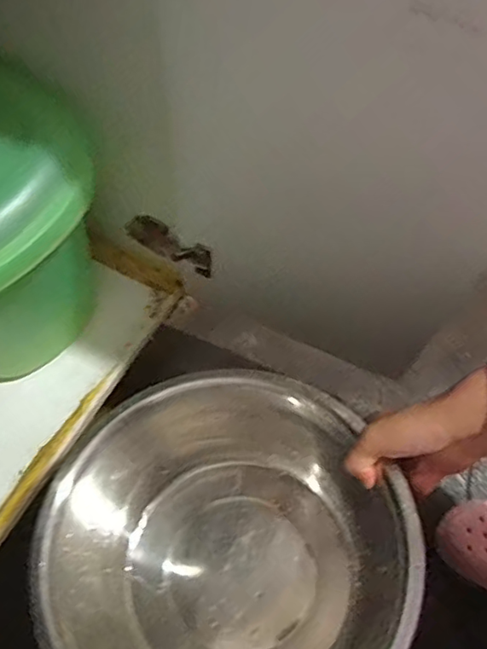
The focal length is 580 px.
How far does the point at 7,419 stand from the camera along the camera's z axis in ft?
2.223

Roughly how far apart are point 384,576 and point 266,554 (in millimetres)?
113

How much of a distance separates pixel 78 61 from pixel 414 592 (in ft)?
1.723

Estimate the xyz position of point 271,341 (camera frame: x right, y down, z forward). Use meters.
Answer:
(0.040, 0.026, 0.845)

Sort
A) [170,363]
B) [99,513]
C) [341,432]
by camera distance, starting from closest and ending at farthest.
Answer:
[341,432]
[99,513]
[170,363]

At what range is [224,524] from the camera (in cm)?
55.2

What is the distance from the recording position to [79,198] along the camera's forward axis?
1.720 ft

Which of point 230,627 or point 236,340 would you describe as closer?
point 230,627

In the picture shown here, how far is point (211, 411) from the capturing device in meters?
0.566

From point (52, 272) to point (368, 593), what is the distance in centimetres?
42.8

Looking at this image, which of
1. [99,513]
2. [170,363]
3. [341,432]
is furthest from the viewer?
[170,363]

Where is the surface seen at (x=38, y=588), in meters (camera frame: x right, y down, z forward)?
(-0.156, 0.202, 0.422)

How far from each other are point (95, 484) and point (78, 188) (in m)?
0.274

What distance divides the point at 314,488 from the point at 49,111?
429mm

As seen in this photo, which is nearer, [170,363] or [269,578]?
[269,578]

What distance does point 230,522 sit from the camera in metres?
0.553

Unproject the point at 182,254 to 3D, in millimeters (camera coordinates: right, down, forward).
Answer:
(-72, -80, 673)

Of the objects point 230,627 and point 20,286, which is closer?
point 230,627

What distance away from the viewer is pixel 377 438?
1.460 feet

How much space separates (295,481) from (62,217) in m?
0.329

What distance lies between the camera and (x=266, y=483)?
560 mm

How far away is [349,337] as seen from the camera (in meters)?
0.757

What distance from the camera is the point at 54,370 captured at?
0.698 meters
